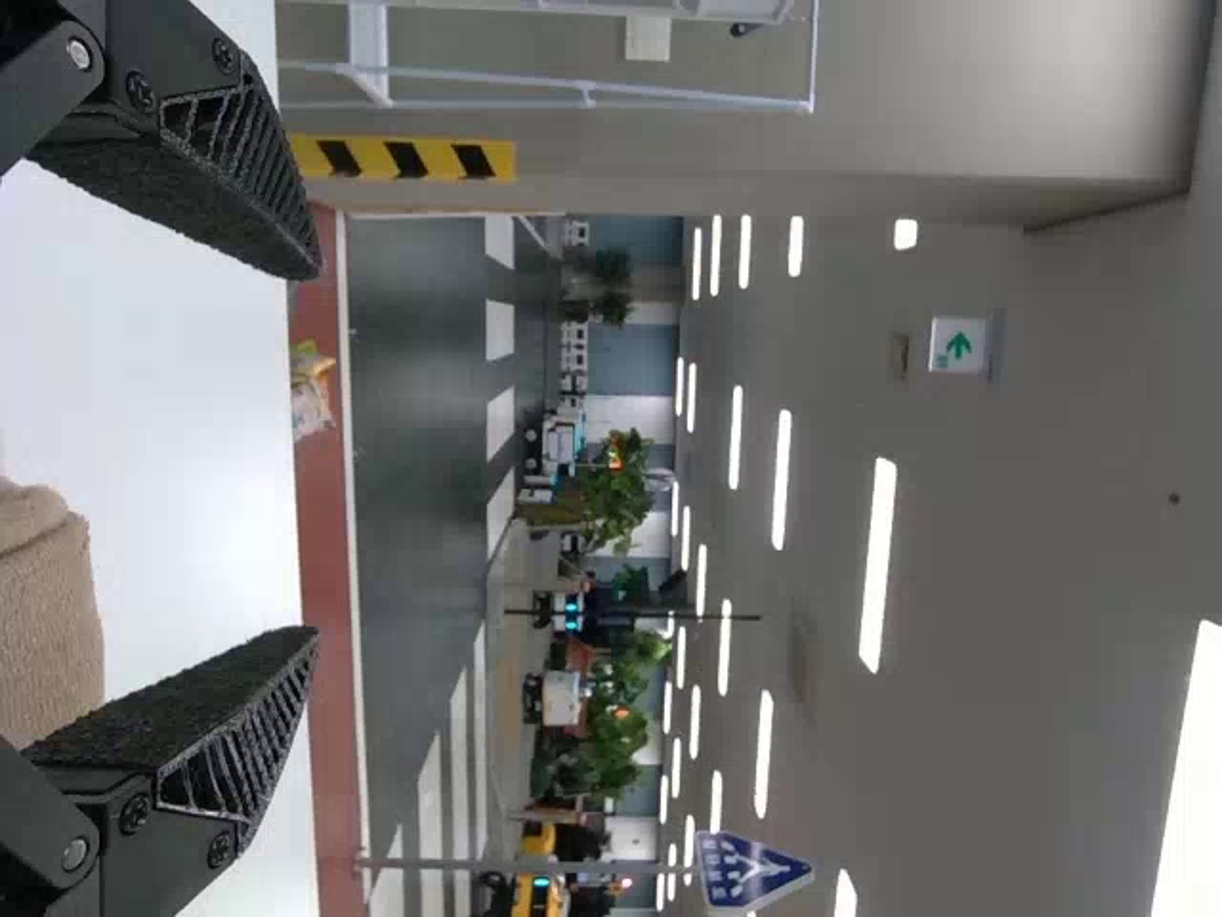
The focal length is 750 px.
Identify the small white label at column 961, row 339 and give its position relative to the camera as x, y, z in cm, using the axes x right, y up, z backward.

(145.1, 46.3, -308.0)

